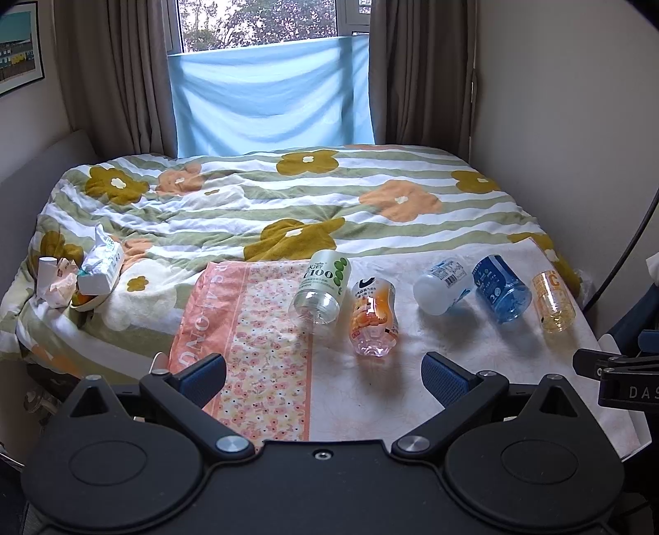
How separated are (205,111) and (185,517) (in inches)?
72.16

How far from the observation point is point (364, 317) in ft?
1.139

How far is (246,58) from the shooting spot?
1.254 meters

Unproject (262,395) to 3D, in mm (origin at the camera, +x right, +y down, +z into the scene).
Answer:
(-71, 129, 339)

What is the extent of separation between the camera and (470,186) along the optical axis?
1.056 metres

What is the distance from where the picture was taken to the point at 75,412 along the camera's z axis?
0.063 meters

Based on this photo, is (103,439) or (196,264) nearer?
(103,439)

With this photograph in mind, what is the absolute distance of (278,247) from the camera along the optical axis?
826 mm

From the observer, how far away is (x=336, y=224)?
891 millimetres

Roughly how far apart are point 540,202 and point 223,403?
1.272m

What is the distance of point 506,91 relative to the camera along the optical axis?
38.60 inches

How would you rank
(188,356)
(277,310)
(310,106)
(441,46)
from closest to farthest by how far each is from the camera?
(188,356)
(277,310)
(441,46)
(310,106)

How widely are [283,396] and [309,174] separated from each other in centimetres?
100.3

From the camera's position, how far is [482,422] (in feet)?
0.240

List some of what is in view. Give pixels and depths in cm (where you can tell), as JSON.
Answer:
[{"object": "flowered quilt", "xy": [288, 197], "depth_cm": 105.4}, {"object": "blue cup", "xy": [502, 288], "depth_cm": 37.2}, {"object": "green-dotted clear cup", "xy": [323, 285]}, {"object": "yellow cup", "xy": [553, 300], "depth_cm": 35.3}, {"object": "orange-print cup", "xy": [372, 315], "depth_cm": 34.5}, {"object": "tissue pack", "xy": [101, 268], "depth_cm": 65.4}]

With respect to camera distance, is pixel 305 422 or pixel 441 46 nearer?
pixel 305 422

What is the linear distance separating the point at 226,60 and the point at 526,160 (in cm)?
154.2

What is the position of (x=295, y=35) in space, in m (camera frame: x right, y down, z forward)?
(-0.148, -1.308, 1.202)
